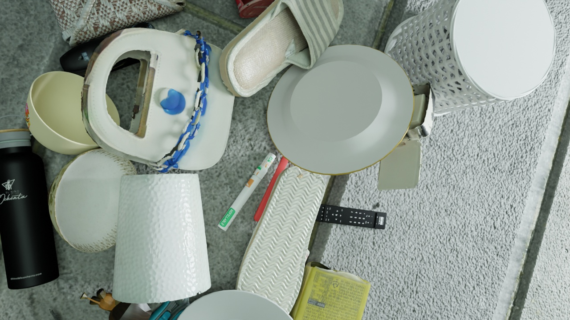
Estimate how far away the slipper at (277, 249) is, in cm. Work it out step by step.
Edge pixels: (302, 169), (264, 297)
Physical size parallel to the image plane ≈ 21.6 cm
Size in pixels = √((302 − 264)² + (297 − 169)²) = 134 px
Focal length ≈ 410 px
Distance from the camera = focal length × physical size ÷ size in pixels = 410 × 21.6 ÷ 134 = 66.1 cm
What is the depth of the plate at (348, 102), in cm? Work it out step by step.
Edge pixels: (267, 107), (413, 107)
Physical size parallel to the image plane ≈ 22.5 cm
Size in pixels = 413 − 267 = 146 px
Distance from the camera = focal length × physical size ÷ size in pixels = 410 × 22.5 ÷ 146 = 63.2 cm
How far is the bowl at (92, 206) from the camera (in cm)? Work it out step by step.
Edge pixels: (104, 149), (74, 248)
Physical size parallel to the image plane ≈ 14.2 cm
Size in pixels = √((104 − 74)² + (248 − 149)²) = 103 px
Distance from the camera = focal length × physical size ÷ size in pixels = 410 × 14.2 ÷ 103 = 56.5 cm
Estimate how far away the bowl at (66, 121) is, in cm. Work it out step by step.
Edge pixels: (24, 113), (118, 113)
Physical size parallel to the image plane ≈ 12.9 cm
Size in pixels = 118 − 24 = 94 px
Distance from the camera = focal length × physical size ÷ size in pixels = 410 × 12.9 ÷ 94 = 56.3 cm
